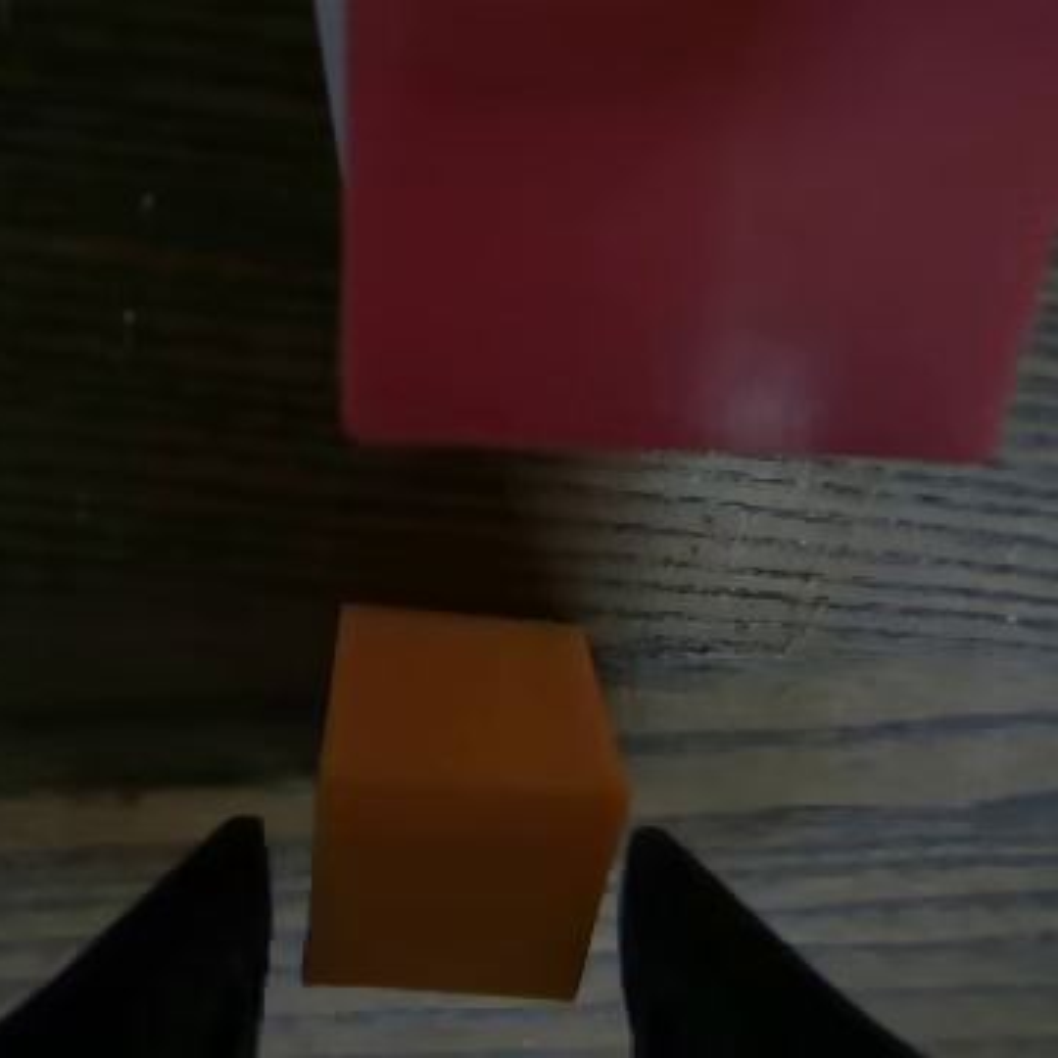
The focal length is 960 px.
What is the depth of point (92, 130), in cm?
7.9
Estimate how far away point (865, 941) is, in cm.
12.1
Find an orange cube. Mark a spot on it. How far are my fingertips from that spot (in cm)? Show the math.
Where the fingertips would meet: at (434, 883), depth ≈ 9.6 cm
Orange cube: at (474, 792), depth ≈ 7.8 cm
Ahead = object depth - fingertip depth = 7.8 - 9.6 = -1.8 cm
Right of the fingertips ≈ 0.3 cm
Down from the fingertips ≈ -1.4 cm
Total distance = sqrt(ahead^2 + right^2 + down^2) = sqrt((-1.8)^2 + 0.3^2 + (-1.4)^2) = 2.3 cm
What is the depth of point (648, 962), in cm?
7.1
